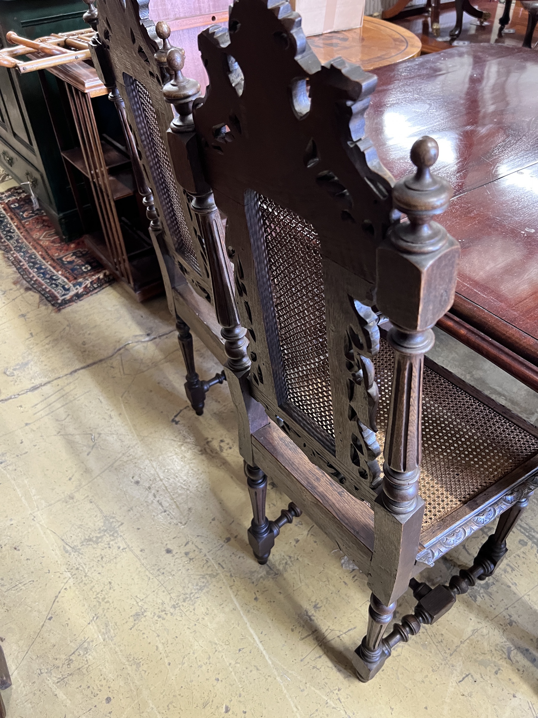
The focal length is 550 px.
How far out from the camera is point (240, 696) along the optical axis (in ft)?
4.37

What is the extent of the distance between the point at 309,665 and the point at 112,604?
55 cm

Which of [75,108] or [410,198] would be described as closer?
[410,198]

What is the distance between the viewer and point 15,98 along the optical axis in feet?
8.70

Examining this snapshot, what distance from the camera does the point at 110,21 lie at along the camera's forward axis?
3.83ft

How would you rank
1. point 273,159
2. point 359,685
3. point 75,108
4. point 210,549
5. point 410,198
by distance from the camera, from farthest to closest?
point 75,108
point 210,549
point 359,685
point 273,159
point 410,198

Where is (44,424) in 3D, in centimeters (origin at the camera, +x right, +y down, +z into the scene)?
(-82, 24, 201)

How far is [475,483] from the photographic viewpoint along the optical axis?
1.11 meters

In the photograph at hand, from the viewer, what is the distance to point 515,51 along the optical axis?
203cm

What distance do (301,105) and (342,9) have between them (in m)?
2.22

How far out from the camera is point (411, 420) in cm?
73

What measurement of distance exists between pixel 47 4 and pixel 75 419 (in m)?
1.81

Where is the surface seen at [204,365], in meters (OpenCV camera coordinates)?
(-0.26, 0.03, 2.20)

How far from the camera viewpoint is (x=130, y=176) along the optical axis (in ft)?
7.55

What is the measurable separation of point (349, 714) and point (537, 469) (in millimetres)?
721

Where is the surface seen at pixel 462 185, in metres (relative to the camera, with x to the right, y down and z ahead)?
(0.46, -0.41, 1.30)

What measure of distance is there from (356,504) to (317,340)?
1.32 ft

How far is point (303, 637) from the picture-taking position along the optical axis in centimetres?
143

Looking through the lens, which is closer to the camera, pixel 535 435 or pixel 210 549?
pixel 535 435

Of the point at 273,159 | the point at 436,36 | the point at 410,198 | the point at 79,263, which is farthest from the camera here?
the point at 436,36

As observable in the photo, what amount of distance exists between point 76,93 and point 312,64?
1.79 meters

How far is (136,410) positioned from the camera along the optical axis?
2045 mm

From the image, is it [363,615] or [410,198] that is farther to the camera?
[363,615]
